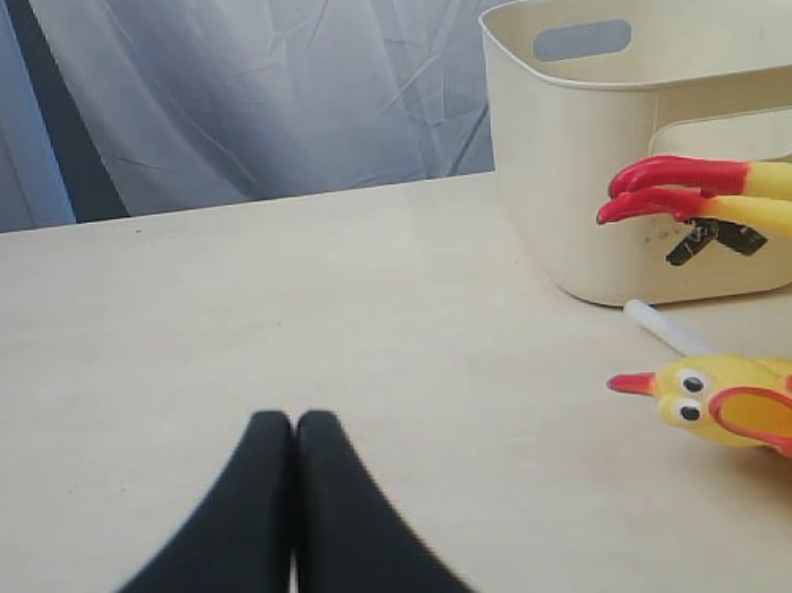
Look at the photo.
In the left-right direction, how far is the thin white stick at (653, 320) from the fingers? Give it in cm. Number only. Positive means left.
-20.9
Could you estimate how far the thin white stick at (653, 320) is from the camera? Give it in cm. Number only.
45.2
